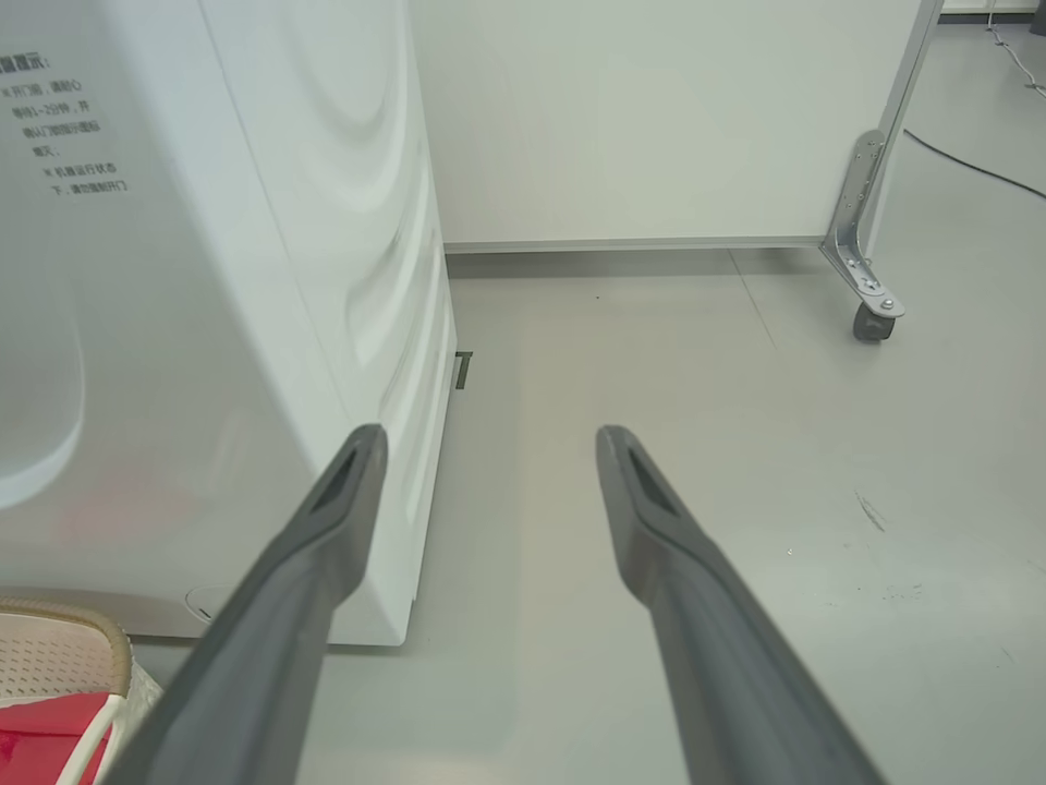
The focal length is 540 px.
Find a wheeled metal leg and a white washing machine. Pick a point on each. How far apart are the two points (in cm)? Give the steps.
Wheeled metal leg: at (878, 312), depth: about 69.8 cm
White washing machine: at (133, 167), depth: about 18.4 cm
Difference across the image: about 67.1 cm
Depth difference = 69.8 - 18.4 = 51.4 cm
Distance = sqrt(difference across the image^2 + depth difference^2) = sqrt(67.1^2 + 51.4^2) = 84.5 cm
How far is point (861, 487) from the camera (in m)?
0.580
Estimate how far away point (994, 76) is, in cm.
157.4
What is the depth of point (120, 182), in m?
0.187
